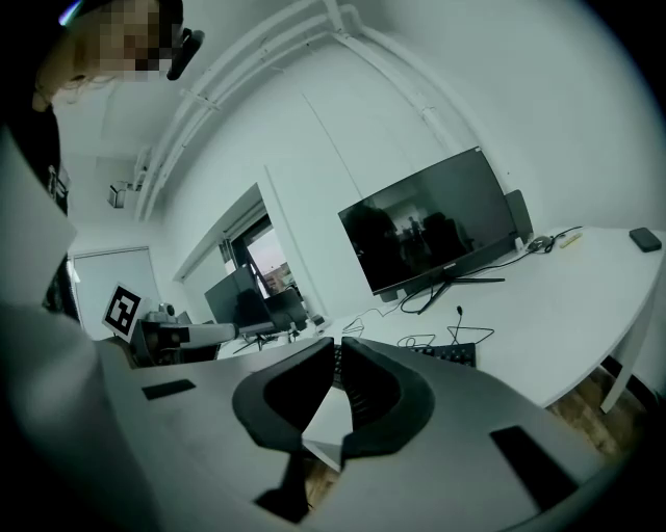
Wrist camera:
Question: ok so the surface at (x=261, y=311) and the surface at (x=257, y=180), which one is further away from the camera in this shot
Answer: surface at (x=257, y=180)

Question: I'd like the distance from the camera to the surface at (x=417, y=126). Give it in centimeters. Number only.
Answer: 65.9

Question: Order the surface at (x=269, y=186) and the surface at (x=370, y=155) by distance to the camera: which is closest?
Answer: surface at (x=370, y=155)

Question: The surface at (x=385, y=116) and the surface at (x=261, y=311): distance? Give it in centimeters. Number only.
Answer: 129.6

